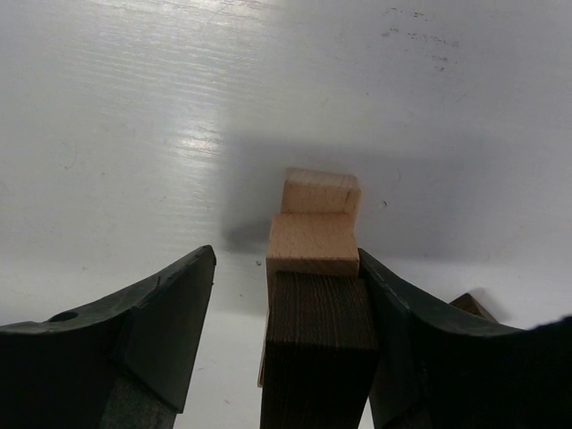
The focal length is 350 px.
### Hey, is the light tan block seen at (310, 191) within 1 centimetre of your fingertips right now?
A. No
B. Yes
A

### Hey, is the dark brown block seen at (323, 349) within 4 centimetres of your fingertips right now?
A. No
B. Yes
A

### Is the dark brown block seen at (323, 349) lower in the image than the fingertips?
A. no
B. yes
B

